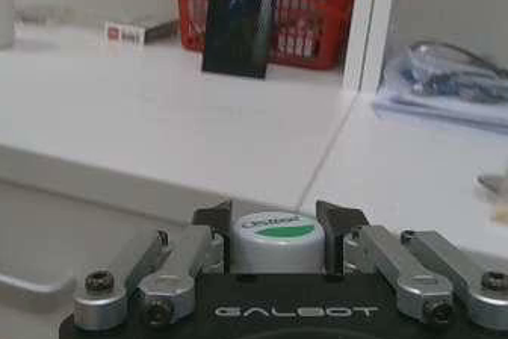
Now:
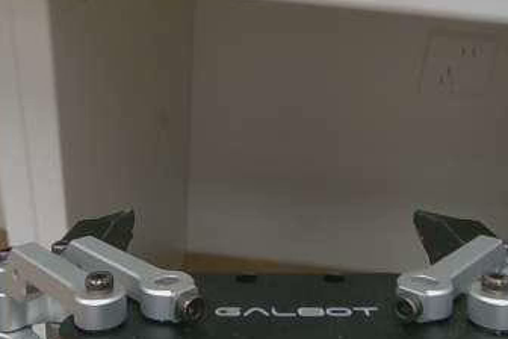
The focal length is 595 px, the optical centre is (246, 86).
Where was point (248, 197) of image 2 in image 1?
out of view
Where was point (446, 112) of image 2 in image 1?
out of view
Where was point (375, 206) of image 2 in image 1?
out of view
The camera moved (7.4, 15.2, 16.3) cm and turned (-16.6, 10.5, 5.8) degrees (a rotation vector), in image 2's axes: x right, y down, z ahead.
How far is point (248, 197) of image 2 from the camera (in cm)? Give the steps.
In image 1: out of view, so can't triangulate
Depth: about 88.1 cm
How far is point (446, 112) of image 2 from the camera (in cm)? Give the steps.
In image 1: out of view, so can't triangulate
Depth: about 79.3 cm
